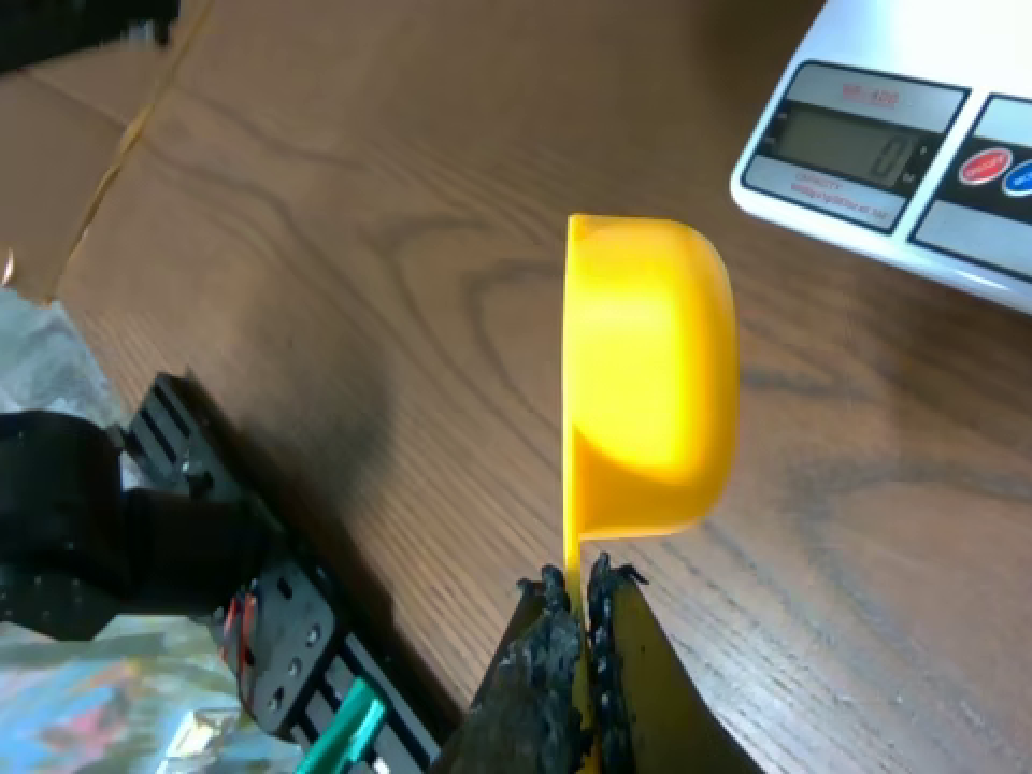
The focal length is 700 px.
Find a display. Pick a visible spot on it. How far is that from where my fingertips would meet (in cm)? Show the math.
Where the fingertips would meet: at (559, 639), depth: about 9.5 cm
Display: at (856, 147), depth: about 25.8 cm
Forward = object depth - fingertip depth = 25.8 - 9.5 = 16.3 cm
Right of the fingertips: about 11.0 cm
Down from the fingertips: about -12.2 cm
Distance = sqrt(forward^2 + right^2 + down^2) = sqrt(16.3^2 + 11.0^2 + (-12.2)^2) = 23.1 cm
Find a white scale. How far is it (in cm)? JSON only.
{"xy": [1005, 140], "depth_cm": 22.7}
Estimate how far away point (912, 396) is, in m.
0.24
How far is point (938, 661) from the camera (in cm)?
21.3
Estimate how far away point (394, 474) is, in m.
0.37
